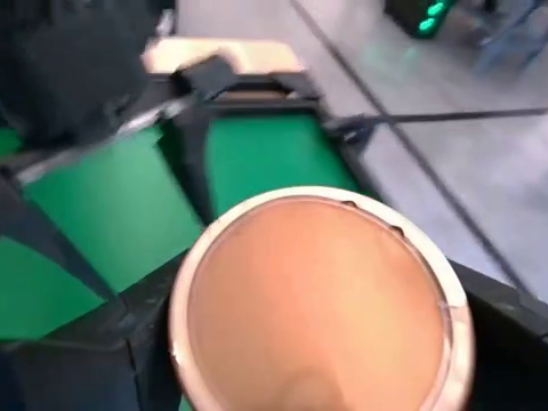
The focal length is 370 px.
Distance of the round tan-lidded spice jar seen at column 315, row 299 from the lens?
about 8 cm
Say the depth of the spot at pixel column 389, row 247.
about 9 cm
the depth at the spot at pixel column 335, row 39?
about 272 cm
Is it more than 200 cm from the camera to the spot at pixel column 372, row 72? True or false?
true
